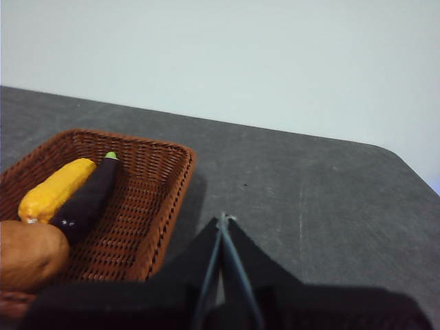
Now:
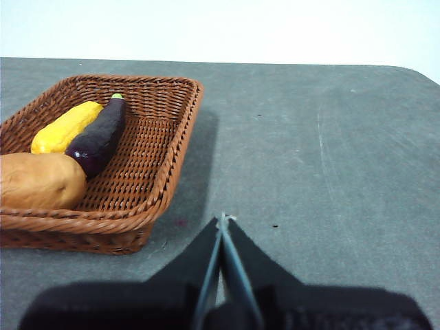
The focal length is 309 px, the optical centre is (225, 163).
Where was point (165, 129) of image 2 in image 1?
[153, 192]
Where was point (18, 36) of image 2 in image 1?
[21, 68]
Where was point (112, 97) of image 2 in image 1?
[106, 155]
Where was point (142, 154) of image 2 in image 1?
[128, 219]
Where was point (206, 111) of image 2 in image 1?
[195, 174]
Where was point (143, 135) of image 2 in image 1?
[131, 198]
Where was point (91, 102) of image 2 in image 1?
[85, 160]
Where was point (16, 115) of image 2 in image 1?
[9, 171]
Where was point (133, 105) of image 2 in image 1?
[125, 164]
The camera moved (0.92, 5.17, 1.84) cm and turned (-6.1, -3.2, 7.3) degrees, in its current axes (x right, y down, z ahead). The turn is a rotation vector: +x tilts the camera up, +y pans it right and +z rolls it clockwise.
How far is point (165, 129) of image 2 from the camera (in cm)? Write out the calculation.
Match in image 1: (153, 192)
Lens distortion: small
With the camera's turn undone = (153, 192) rotated by (6.1, 3.2, -7.3) degrees = (173, 167)
Shift in y = 167 - 129 = 38 px
Pixels from centre = 167 - 163 = 4 px
Depth = (focal length × move down - pixels from centre × move ahead) / shift = (309 × 5.17 - 4 × 1.84) / 38 = (1597.53 - 7.36) / 38 = 1590.17 / 38 = 41.8 cm
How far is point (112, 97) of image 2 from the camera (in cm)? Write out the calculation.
Match in image 1: (106, 155)
Lens distortion: small
With the camera's turn undone = (106, 155) rotated by (6.1, 3.2, -7.3) degrees = (123, 136)
Shift in y = 136 - 97 = 39 px
Pixels from centre = 136 - 163 = -27 px
Depth = (focal length × move down - pixels from centre × move ahead) / shift = (309 × 5.17 - (-27) × 1.84) / 39 = (1597.53 - (-49.68)) / 39 = 1647.21 / 39 = 42.2 cm
